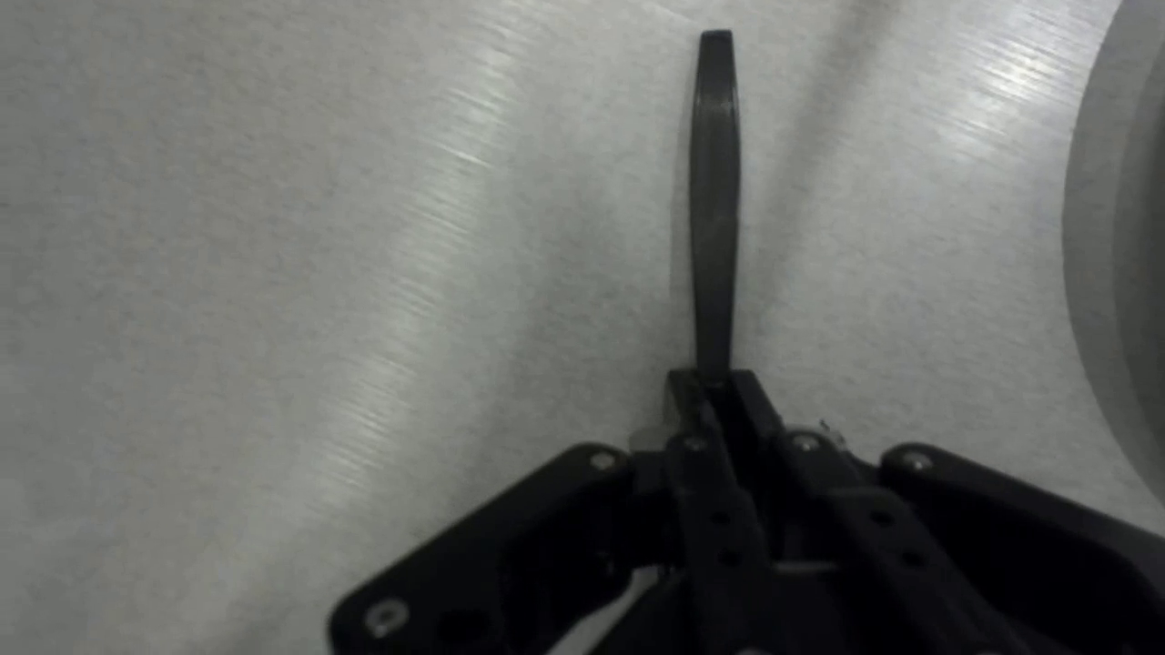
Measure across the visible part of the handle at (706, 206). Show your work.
True size ≈ 1.2 cm
Opposite edges: (689, 206), (739, 206)
Size in pixels = 739 - 689 = 50 px
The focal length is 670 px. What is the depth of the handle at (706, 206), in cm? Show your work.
Distance from the camera = focal length * true size / size in pixels = 670 * 1.2 / 50 = 16.1 cm
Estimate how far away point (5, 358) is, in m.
0.19
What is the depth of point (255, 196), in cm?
17.8
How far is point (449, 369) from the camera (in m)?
0.18
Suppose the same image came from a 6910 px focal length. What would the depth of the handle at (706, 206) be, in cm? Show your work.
Distance from the camera = focal length * true size / size in pixels = 6910 * 1.2 / 50 = 165.8 cm
